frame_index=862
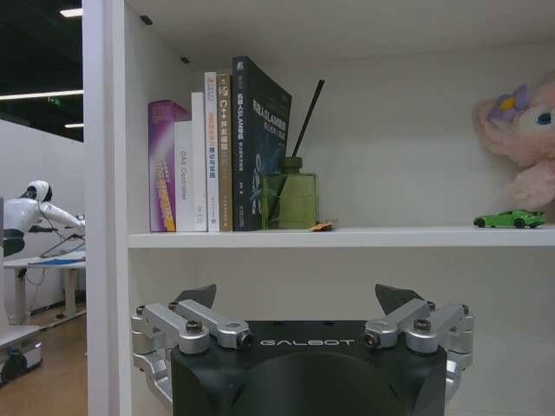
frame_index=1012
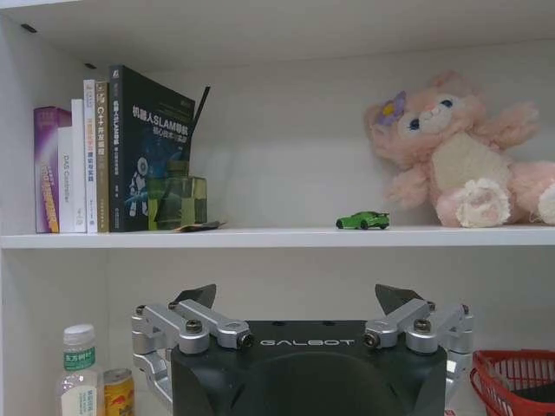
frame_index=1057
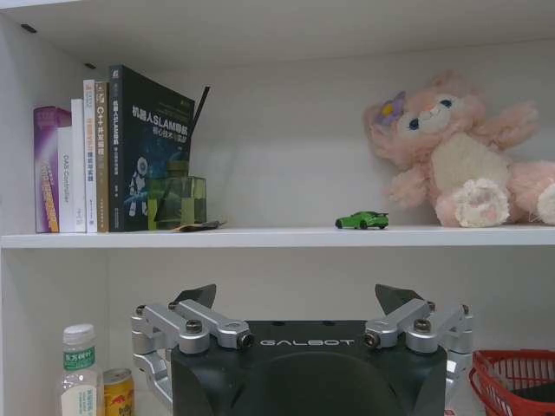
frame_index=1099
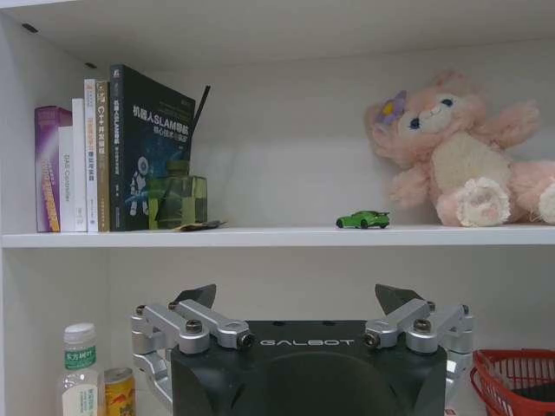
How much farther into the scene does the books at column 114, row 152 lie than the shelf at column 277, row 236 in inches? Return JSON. {"estimate_in": 3.5}
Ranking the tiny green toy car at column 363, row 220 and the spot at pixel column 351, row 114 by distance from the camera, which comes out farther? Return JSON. {"estimate": "spot at pixel column 351, row 114"}
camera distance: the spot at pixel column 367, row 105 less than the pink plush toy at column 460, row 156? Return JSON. {"estimate": false}
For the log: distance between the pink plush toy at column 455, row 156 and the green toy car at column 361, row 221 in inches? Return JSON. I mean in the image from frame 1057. {"estimate_in": 8.5}
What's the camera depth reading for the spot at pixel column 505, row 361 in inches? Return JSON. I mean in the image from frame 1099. {"estimate_in": 23.5}
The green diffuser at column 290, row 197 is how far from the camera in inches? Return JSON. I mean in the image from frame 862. {"estimate_in": 21.2}
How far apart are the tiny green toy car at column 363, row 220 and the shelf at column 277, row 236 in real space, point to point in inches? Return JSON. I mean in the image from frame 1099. {"estimate_in": 5.0}
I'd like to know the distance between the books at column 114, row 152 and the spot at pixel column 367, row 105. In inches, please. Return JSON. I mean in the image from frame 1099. {"estimate_in": 18.8}
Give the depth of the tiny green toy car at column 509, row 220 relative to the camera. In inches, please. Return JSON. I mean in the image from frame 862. {"estimate_in": 16.9}
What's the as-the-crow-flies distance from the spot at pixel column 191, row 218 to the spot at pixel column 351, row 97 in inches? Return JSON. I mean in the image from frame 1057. {"estimate_in": 15.4}
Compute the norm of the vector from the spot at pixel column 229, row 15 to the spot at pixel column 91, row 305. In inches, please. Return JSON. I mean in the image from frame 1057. {"estimate_in": 24.5}
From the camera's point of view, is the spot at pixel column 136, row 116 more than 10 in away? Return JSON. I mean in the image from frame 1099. {"estimate": true}
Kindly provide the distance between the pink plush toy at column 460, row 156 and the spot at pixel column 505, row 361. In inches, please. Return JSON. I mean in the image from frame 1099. {"estimate_in": 16.3}
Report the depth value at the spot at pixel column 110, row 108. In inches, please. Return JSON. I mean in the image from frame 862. {"estimate_in": 28.5}
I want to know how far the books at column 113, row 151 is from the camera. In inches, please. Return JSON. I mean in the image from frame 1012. {"estimate_in": 20.1}
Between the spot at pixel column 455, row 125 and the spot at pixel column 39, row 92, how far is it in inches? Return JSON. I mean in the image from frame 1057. {"estimate_in": 28.3}
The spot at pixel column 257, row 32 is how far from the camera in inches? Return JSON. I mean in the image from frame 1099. {"estimate_in": 21.3}
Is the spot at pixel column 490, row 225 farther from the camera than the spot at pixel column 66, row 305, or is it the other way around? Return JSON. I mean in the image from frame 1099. {"estimate": "spot at pixel column 66, row 305"}
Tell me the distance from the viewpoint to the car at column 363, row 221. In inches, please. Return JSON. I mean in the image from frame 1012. {"estimate_in": 17.5}
